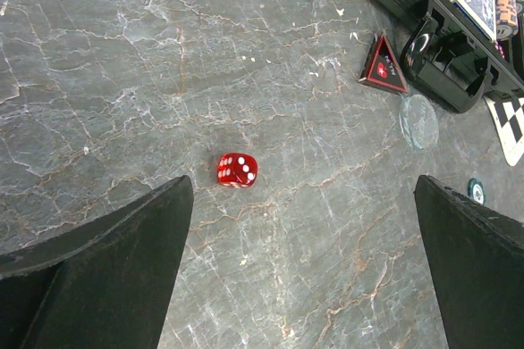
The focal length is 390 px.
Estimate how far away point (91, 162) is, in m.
0.18
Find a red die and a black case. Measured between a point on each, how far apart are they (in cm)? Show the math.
Red die: pixel (237, 166), depth ≈ 22.1 cm
Black case: pixel (448, 49), depth ≈ 40.8 cm
Difference in the image plane ≈ 21.8 cm
Depth difference = 40.8 − 22.1 = 18.7 cm
Total distance = √(difference in the image plane² + depth difference²) = √(21.8² + 18.7²) = 28.7 cm
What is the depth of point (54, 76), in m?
0.18
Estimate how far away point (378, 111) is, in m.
0.35
